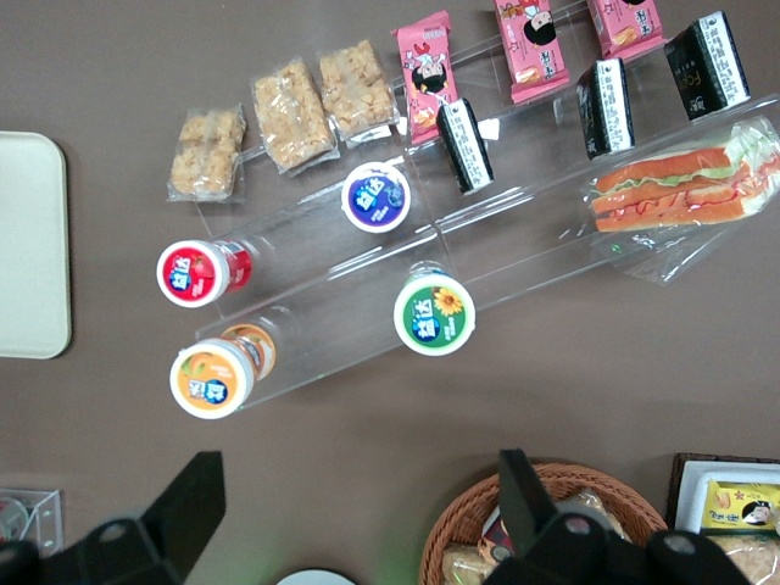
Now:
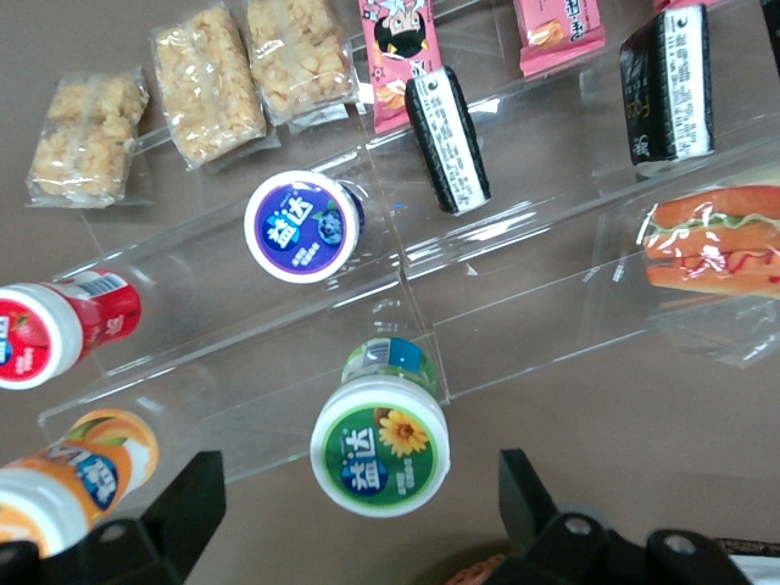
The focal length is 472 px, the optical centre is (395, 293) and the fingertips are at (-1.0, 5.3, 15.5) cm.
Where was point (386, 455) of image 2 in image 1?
[439, 315]
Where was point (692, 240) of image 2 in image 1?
[617, 198]
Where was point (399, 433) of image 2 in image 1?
[445, 301]
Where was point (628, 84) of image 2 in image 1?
[581, 106]
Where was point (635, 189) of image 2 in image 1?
[586, 171]
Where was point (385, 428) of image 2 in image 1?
[438, 298]
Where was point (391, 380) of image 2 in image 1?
[439, 275]
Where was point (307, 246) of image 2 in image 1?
[381, 208]
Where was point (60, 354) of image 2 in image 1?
[220, 283]
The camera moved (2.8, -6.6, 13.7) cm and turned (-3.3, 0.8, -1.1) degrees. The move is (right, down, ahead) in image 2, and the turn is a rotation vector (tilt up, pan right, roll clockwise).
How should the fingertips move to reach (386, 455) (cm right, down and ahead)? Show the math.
Match in image 1: (439, 315)
Lens distortion: small
Without the rotation = (439, 315) rotated by (3.3, -0.8, 1.1) degrees = (432, 289)
Shift in y = 289 − 455 = -166 px
Pixels from centre = 289 − 293 = -4 px
Depth = (focal length × move down − pixels from centre × move ahead) / shift = (472 × (-6.6) − (-4) × 13.7) / (-166) = (-3115.2 − (-54.8)) / (-166) = -3060.4 / (-166) = 18.4 cm
Right of the camera = (x − centre x) × depth / focal length = (386 − 395) × 18.4 / 472 = -0.4 cm
Down from the camera = (y − centre y) × depth / focal length = (455 − 293) × 18.4 / 472 = 6.3 cm
Offset = (right, down, depth) − fingertips = (-0.4, 6.3, 18.4) − (-1.0, 5.3, 15.5) = (0.6, 1.0, 2.9) cm
Would the fingertips close on that exact spot? no
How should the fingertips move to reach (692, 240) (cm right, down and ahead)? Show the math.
Match in image 1: (617, 198)
Lens distortion: small
Without the rotation = (617, 198) rotated by (3.3, -0.8, 1.1) degrees = (614, 174)
Shift in x = 614 − 692 = -78 px
Pixels from centre = 614 − 395 = 219 px
Depth = (focal length × move right − pixels from centre × move ahead) / shift = (472 × 2.8 − 219 × 13.7) / (-78) = (1321.6 − 3000.3) / (-78) = -1678.7 / (-78) = 21.5 cm
Right of the camera ≈ 13.7 cm
Down from the camera ≈ -2.4 cm
Offset = (right, down, depth) − fingertips = (13.7, -2.4, 21.5) − (-1.0, 5.3, 15.5) = (14.7, -7.7, 6.0) cm
Would the fingertips close on that exact spot? no
